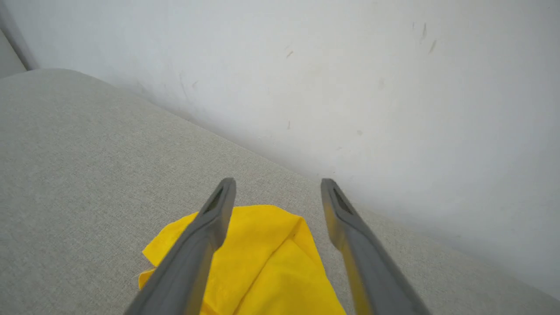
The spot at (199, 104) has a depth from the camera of 475 millimetres.
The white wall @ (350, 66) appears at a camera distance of 299 millimetres.
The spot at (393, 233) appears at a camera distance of 297 millimetres.
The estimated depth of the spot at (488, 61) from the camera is 233 millimetres.
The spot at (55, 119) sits 323 millimetres from the camera.
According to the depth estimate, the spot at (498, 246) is 372 millimetres from the camera.
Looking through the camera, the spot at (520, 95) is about 238 millimetres away.
